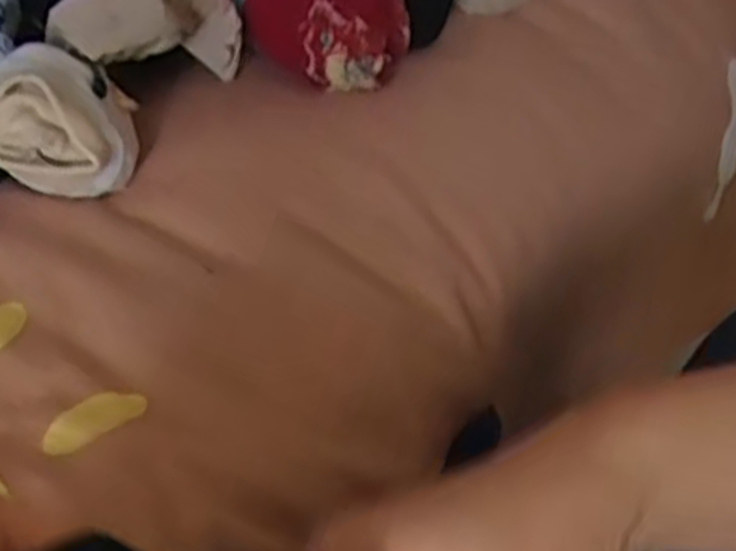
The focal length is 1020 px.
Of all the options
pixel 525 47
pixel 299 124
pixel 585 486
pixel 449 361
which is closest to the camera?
pixel 585 486

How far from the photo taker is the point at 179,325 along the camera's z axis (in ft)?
1.173

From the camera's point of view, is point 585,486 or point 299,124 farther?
point 299,124

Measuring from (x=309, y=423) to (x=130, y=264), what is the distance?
92 millimetres

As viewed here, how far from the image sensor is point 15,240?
0.384 m

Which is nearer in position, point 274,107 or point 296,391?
point 296,391

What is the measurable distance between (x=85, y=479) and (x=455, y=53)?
1.015 ft

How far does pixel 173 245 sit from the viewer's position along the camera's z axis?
391mm

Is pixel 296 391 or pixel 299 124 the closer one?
pixel 296 391

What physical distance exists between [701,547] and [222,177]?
22.5 cm

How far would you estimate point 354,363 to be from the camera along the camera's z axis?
0.372 metres

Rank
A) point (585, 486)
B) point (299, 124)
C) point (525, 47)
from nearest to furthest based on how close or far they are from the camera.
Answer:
point (585, 486) → point (299, 124) → point (525, 47)

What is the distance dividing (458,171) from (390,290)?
3.30 inches

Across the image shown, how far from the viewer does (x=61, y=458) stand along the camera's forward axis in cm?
30.7

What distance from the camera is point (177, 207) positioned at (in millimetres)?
407

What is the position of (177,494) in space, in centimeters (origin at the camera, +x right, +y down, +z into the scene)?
(-5.7, 6.5, 30.7)

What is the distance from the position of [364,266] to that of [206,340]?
3.00 inches

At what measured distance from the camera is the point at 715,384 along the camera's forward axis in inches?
12.57

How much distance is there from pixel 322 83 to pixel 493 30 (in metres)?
0.126

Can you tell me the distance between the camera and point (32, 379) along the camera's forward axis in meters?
0.336

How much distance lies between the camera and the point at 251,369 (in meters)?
0.348

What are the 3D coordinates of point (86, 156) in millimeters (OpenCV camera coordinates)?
(-109, -46, 389)

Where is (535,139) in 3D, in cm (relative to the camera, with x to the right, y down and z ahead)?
(8.1, -6.6, 49.7)
